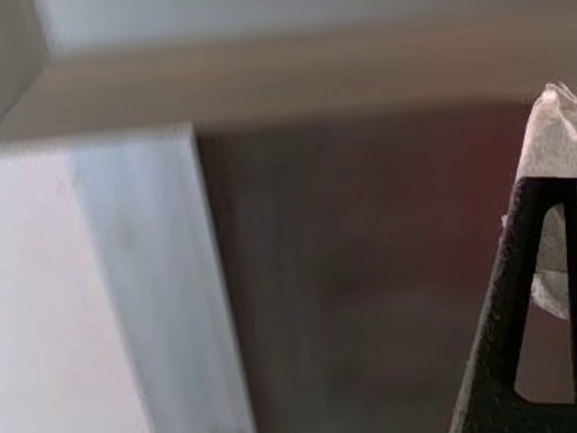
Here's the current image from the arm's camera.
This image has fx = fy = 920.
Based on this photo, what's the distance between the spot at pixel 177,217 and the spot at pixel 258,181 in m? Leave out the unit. 0.058
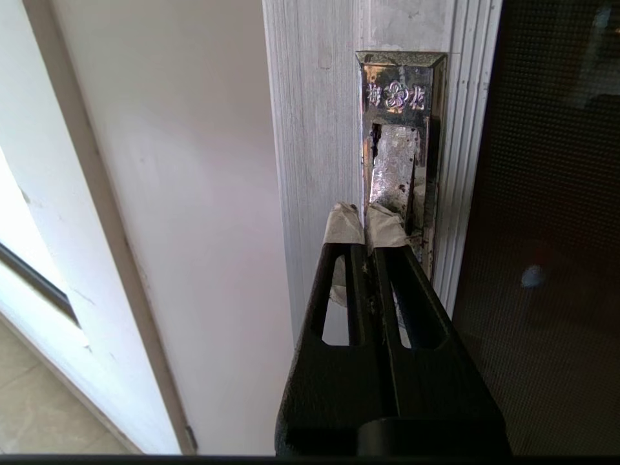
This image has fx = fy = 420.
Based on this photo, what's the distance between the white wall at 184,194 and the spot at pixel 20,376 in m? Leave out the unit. 1.797
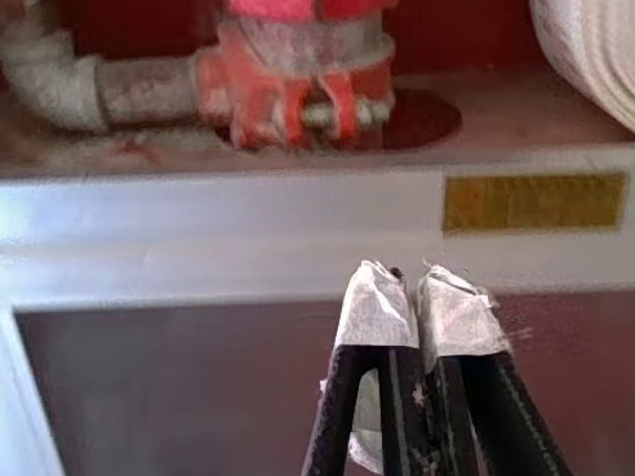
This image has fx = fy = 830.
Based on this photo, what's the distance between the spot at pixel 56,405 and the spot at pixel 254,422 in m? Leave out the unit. 0.120
